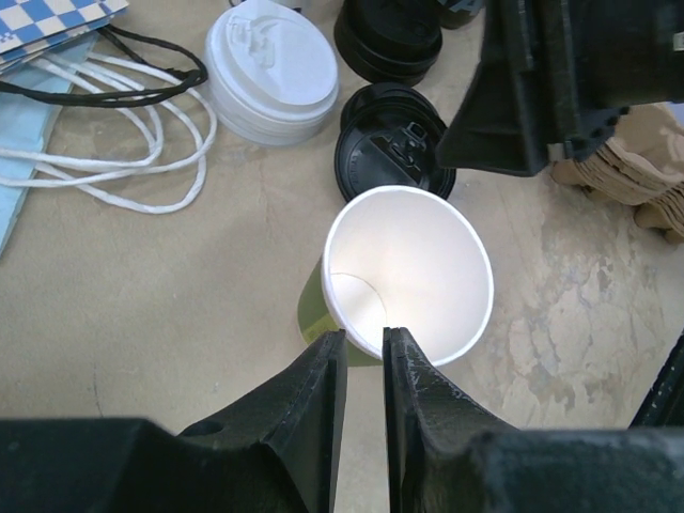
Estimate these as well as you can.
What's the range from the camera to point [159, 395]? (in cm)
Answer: About 26.3 centimeters
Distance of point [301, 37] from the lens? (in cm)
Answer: About 32.1 centimeters
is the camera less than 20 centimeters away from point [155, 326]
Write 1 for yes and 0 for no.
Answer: 0
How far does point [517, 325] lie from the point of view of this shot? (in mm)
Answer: About 353 millimeters
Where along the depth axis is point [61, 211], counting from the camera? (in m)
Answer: About 0.279 meters
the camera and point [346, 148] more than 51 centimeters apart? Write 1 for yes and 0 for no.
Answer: 0
